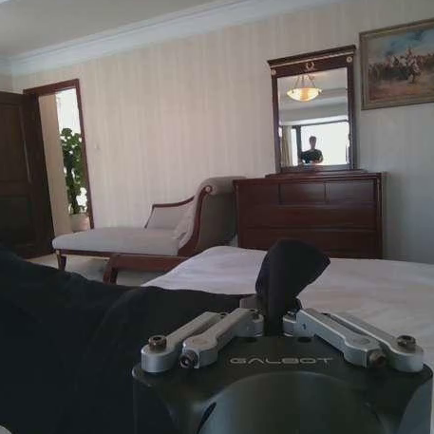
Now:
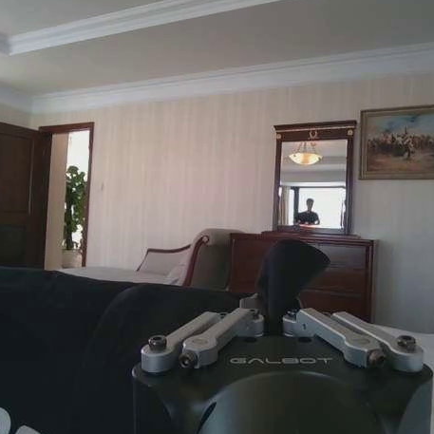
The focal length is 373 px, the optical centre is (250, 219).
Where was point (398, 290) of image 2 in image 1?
[409, 221]
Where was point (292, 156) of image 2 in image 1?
[290, 92]
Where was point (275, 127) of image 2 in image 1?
[269, 62]
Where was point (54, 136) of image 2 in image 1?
[40, 98]
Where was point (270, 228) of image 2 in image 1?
[273, 170]
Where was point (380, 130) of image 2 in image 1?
[381, 53]
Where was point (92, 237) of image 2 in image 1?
[96, 199]
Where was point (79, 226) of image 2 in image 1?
[82, 189]
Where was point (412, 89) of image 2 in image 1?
[415, 2]
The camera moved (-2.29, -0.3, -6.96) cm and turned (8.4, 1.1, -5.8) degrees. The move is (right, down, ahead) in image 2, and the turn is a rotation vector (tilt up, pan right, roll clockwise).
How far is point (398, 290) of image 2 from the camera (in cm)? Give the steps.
Same point in image 1: (409, 221)
Lens distortion: small
Corrected for the turn = (409, 221) rotated by (-8.4, -1.1, 5.8) degrees = (399, 292)
Shift in y = 292 − 290 = 2 px, too small to triangulate
Estimated depth ≈ 306.5 cm
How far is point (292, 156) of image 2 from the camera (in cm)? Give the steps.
Same point in image 1: (290, 92)
Lens distortion: small
Corrected for the turn = (290, 92) rotated by (-8.4, -1.1, 5.8) degrees = (291, 155)
Shift in x = 291 − 292 = -1 px, too small to triangulate
Estimated depth ≈ 342.3 cm
